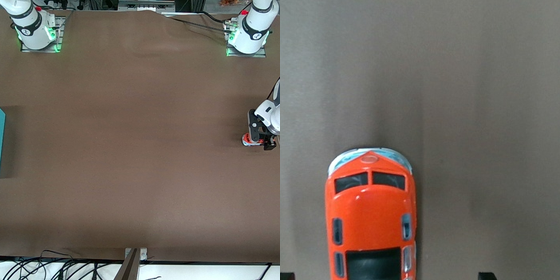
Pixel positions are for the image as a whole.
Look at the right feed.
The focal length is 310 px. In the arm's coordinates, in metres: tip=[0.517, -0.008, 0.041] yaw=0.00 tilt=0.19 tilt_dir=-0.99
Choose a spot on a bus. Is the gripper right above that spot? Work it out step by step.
Bus: pixel (371, 243)
Where the gripper would land: (387, 278)
Offset right in the picture ~ -0.007 m
Offset up in the picture ~ 0.024 m
Picture right, in the arm's axes = (cos(yaw), sin(yaw)) = (cos(0.00), sin(0.00)) = (1.000, 0.000)
Picture up, in the arm's axes = (-sin(yaw), cos(yaw)) = (0.000, 1.000)
Move = offset right * picture right + offset up * picture up = -0.007 * (1.000, 0.000) + 0.024 * (0.000, 1.000) = (-0.007, 0.024) m
Goal = tip + move = (0.517, -0.008) + (-0.007, 0.024) = (0.510, 0.016) m
Length of the move = sqrt((-0.007)**2 + 0.024**2) = 0.025 m
Lined up (within 0.02 m)? 0.025 >= 0.02, so no
